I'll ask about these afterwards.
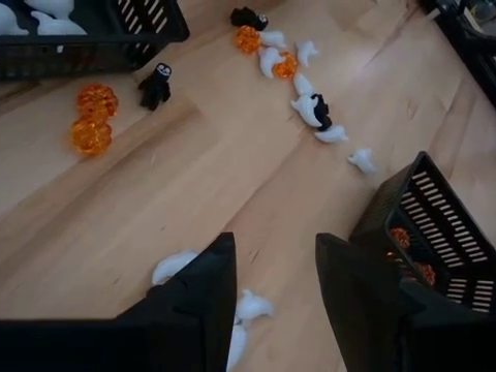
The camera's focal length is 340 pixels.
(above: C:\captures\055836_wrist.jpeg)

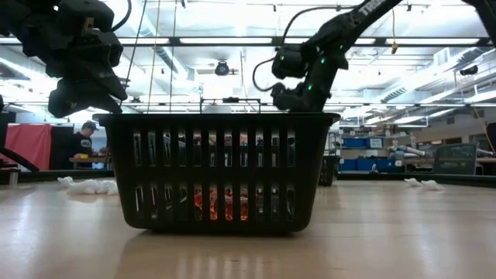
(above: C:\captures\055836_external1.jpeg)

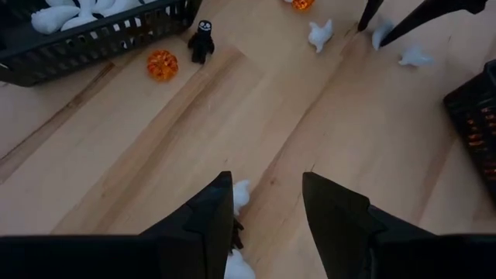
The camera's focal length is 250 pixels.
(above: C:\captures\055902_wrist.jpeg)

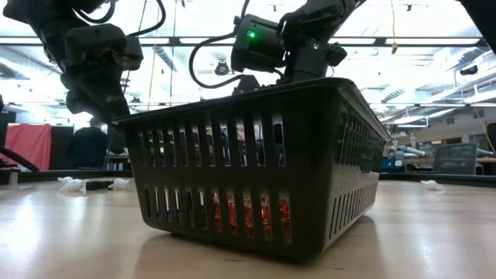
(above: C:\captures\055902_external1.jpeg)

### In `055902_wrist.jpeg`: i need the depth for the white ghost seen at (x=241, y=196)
Measured from the camera, the white ghost seen at (x=241, y=196) is 0.180 meters away.

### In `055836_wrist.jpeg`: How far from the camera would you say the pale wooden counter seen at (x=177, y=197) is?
From the look of it, the pale wooden counter seen at (x=177, y=197) is 0.225 meters from the camera.

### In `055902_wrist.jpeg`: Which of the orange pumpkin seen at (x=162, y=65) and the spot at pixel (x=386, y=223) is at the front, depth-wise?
For the orange pumpkin seen at (x=162, y=65) versus the spot at pixel (x=386, y=223), closer to the camera is the spot at pixel (x=386, y=223).

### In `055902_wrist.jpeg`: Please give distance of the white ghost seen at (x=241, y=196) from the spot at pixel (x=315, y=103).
distance from the white ghost seen at (x=241, y=196) to the spot at pixel (x=315, y=103) is roughly 0.106 meters

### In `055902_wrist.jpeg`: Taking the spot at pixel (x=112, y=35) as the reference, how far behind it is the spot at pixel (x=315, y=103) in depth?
From the camera, the spot at pixel (x=315, y=103) is more distant than the spot at pixel (x=112, y=35) by 0.059 meters.

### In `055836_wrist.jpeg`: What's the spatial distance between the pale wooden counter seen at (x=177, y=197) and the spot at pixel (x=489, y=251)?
The distance separating the pale wooden counter seen at (x=177, y=197) and the spot at pixel (x=489, y=251) is roughly 0.303 meters.

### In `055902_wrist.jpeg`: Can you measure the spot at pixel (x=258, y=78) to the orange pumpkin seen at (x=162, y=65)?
The estimated distance from the orange pumpkin seen at (x=162, y=65) to the spot at pixel (x=258, y=78) is 0.078 meters.

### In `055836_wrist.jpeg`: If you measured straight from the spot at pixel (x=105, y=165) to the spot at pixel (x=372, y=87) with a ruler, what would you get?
Straight-line distance, the spot at pixel (x=105, y=165) to the spot at pixel (x=372, y=87): 0.320 meters.

